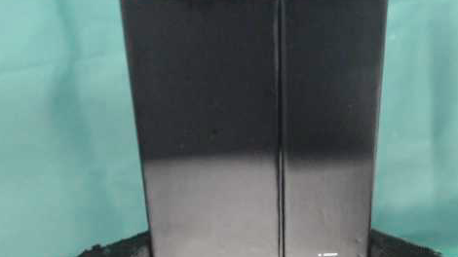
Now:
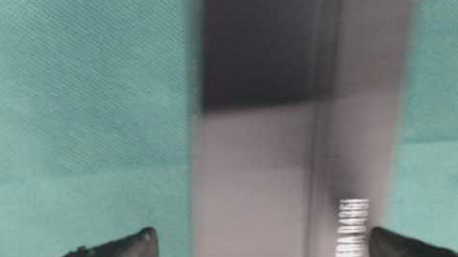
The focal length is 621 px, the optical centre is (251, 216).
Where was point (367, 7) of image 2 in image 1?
out of view
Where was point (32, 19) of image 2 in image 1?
out of view
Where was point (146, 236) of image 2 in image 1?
on the gripper
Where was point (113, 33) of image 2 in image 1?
out of view
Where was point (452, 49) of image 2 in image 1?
out of view
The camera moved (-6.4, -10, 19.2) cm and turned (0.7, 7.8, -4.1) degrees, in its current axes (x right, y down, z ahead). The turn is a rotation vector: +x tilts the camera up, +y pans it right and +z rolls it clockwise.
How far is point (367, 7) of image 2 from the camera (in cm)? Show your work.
Same point in image 1: out of view, so can't triangulate
Depth by eye ≈ 13.2 cm
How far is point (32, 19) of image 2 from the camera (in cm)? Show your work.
Same point in image 1: out of view, so can't triangulate
Depth by eye ≈ 20.4 cm
